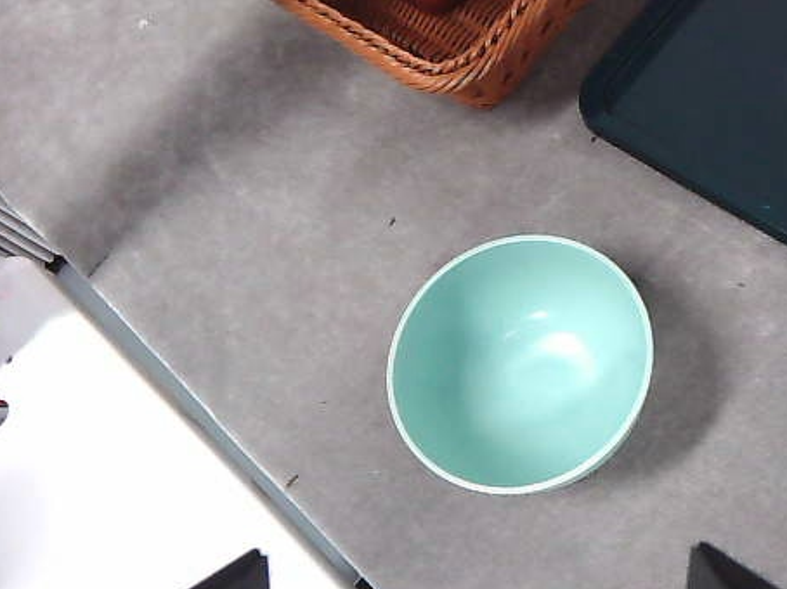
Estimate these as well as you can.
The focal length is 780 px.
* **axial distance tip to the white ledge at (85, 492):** 11.7 inches
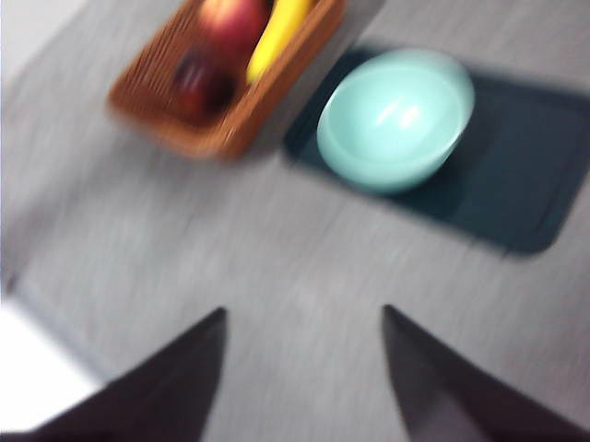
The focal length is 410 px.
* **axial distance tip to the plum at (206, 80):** 14.5 inches
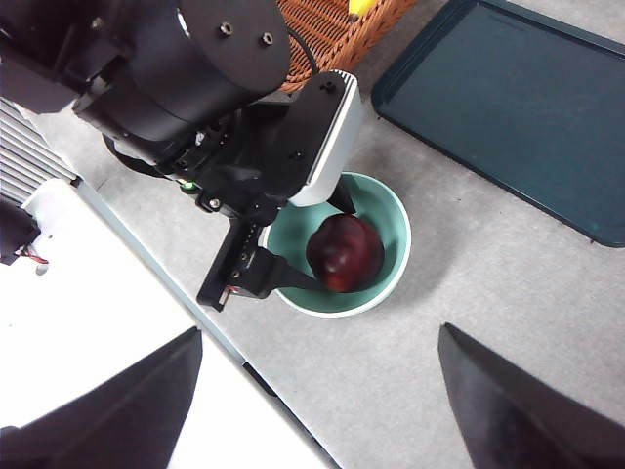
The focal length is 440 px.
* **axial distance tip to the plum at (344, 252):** 7.6 inches
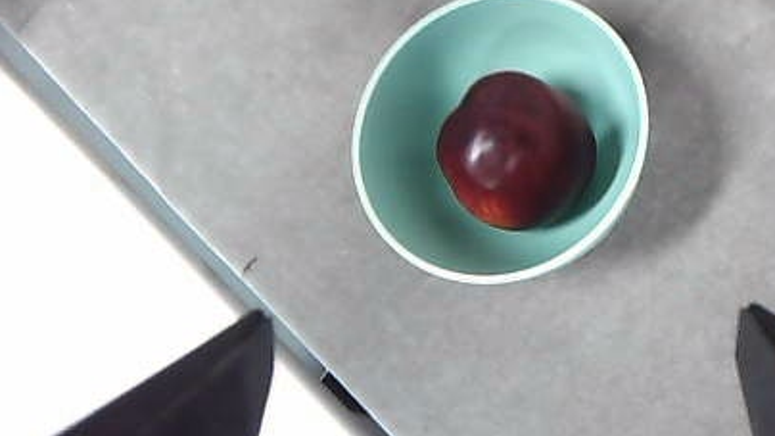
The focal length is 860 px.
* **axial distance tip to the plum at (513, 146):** 7.7 inches
